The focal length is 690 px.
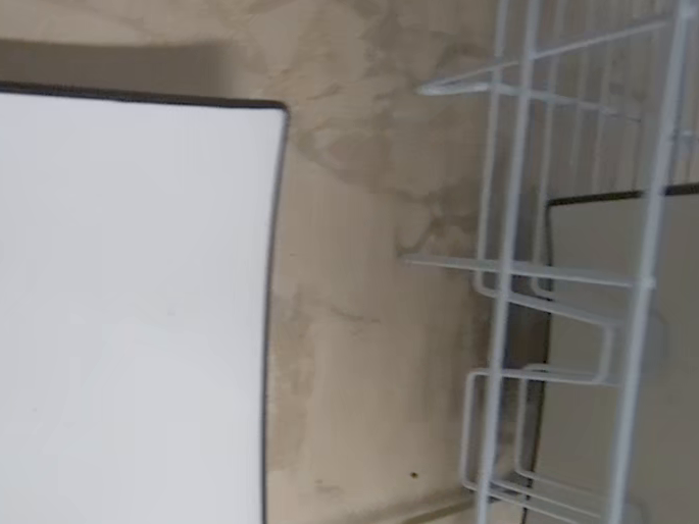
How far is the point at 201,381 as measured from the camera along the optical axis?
0.260 m

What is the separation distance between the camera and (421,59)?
0.378m

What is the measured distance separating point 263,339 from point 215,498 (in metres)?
0.063

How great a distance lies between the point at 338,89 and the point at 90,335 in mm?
164

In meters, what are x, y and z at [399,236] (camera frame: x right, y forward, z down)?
(0.020, 0.373, -0.011)

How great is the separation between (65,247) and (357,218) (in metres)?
0.162

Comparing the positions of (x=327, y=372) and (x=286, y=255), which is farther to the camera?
(x=327, y=372)

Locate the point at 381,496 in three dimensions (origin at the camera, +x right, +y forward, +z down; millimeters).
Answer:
(15, 374, 115)

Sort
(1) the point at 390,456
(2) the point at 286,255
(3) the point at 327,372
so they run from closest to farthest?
(2) the point at 286,255
(3) the point at 327,372
(1) the point at 390,456

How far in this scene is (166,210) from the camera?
243mm

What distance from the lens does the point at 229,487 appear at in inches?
10.73

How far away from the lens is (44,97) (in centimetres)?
20.6

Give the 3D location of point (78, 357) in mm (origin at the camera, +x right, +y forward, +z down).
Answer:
(-91, 220, 29)

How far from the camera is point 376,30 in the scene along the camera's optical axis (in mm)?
351

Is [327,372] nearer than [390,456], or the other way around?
[327,372]

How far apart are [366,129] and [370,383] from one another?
11.4cm

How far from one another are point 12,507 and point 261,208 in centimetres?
13.9

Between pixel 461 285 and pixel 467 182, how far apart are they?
51 millimetres

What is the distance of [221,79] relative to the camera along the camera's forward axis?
0.923 ft

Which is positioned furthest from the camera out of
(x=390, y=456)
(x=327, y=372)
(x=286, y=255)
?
(x=390, y=456)

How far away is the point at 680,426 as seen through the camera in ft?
1.202

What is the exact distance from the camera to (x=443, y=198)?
39.8cm
